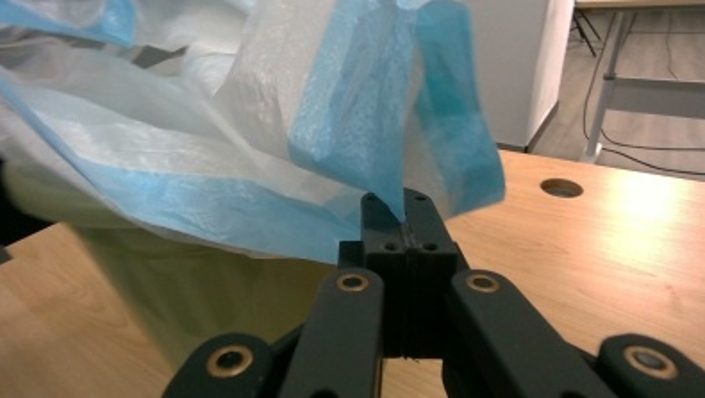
Between the spot at pixel (686, 256) and the spot at pixel (156, 381), the lens is nearest to the spot at pixel (156, 381).
Between the spot at pixel (575, 331) and the spot at pixel (657, 386), the lens is nearest to the spot at pixel (657, 386).
Between the spot at pixel (59, 236) and the spot at pixel (595, 323), the lens is nearest to the spot at pixel (595, 323).
In camera coordinates, the spot at pixel (675, 147) has a depth of 1824 millimetres.
The segment joining the spot at pixel (657, 386) and the spot at pixel (675, 147) has a length of 2348 millimetres.
As the crow flies, the spot at pixel (686, 256) to the spot at pixel (595, 323) is 142 millimetres.
Taking depth into account, the spot at pixel (156, 381) and the spot at pixel (59, 236) are 304 millimetres apart.
